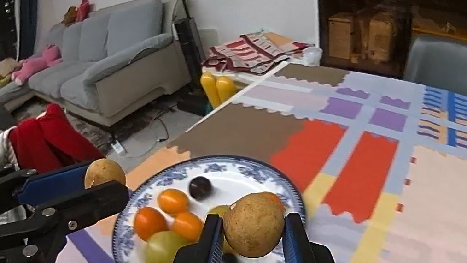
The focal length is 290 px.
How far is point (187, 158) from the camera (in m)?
0.411
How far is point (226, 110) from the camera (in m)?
0.526
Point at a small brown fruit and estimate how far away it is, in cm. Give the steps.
Position in the image: (254, 220)
Opposite edges: (229, 245), (277, 206)
Size in pixels = √((277 − 229)² + (245 − 206)²) = 62 px
Actual size ≈ 2.4 cm
Depth = focal length × actual size ÷ size in pixels = 290 × 2.4 ÷ 62 = 11.2 cm
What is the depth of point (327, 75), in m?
0.624
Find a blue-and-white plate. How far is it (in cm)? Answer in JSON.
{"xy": [234, 176], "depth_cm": 35.9}
